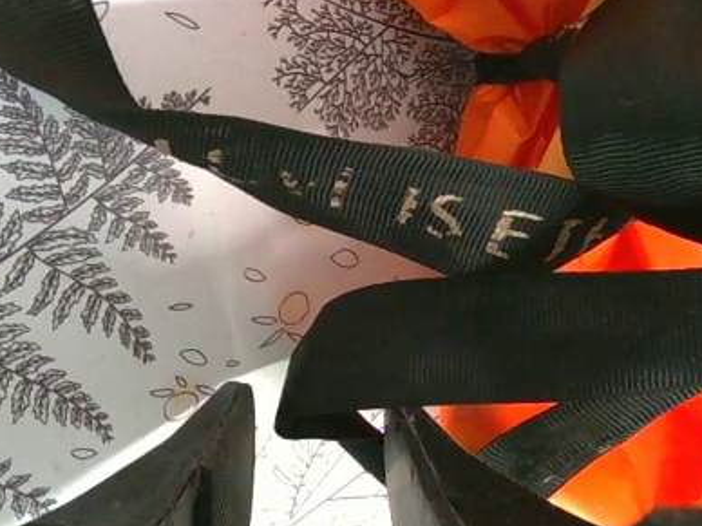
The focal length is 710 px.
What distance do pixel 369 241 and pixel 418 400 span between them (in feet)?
0.095

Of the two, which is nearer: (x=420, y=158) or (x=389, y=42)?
(x=420, y=158)

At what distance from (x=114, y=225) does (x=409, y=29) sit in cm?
8.3

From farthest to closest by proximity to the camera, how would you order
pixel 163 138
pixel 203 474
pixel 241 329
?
pixel 241 329
pixel 163 138
pixel 203 474

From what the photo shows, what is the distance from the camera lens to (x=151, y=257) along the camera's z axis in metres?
0.137

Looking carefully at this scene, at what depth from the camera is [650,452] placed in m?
0.159

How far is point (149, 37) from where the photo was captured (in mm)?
128

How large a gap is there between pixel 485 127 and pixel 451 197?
4.5cm

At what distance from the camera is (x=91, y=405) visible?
0.135 metres

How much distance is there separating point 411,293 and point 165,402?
0.189 ft

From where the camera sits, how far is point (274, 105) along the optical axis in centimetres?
14.9

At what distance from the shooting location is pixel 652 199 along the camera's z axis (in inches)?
4.39

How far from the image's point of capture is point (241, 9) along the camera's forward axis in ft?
0.457

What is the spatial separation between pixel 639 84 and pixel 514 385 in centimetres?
5.0

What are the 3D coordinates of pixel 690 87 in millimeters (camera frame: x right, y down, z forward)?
(48, -25, 104)

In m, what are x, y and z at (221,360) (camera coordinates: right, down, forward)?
(-0.028, 0.021, 0.153)

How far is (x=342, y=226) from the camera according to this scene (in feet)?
0.402

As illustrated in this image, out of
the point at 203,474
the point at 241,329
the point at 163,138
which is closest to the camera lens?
the point at 203,474

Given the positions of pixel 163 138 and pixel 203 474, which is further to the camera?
pixel 163 138

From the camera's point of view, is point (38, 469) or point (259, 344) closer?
point (38, 469)

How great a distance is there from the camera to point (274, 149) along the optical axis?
4.59 inches

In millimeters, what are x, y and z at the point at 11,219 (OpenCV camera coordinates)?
(-58, -7, 119)
